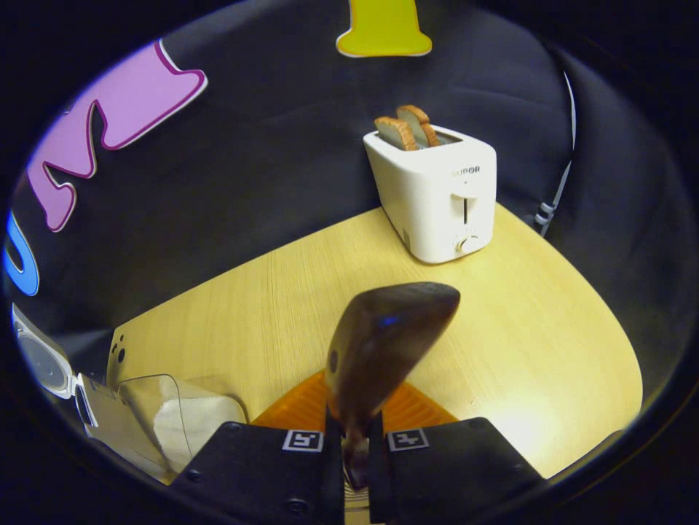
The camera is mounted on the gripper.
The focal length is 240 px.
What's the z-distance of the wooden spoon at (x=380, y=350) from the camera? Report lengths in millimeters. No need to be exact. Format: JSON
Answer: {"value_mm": 62}
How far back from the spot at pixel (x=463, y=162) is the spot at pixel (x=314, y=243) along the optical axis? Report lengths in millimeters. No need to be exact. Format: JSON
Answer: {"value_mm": 227}
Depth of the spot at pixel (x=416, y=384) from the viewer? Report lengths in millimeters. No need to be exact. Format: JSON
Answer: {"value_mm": 209}
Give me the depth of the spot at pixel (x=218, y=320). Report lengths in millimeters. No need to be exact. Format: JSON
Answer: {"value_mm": 356}
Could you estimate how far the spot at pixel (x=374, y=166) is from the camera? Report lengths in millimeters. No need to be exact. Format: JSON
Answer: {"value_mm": 338}
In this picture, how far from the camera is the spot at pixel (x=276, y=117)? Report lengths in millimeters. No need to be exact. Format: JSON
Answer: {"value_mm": 241}
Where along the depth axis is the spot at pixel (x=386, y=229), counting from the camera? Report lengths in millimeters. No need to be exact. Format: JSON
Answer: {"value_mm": 399}
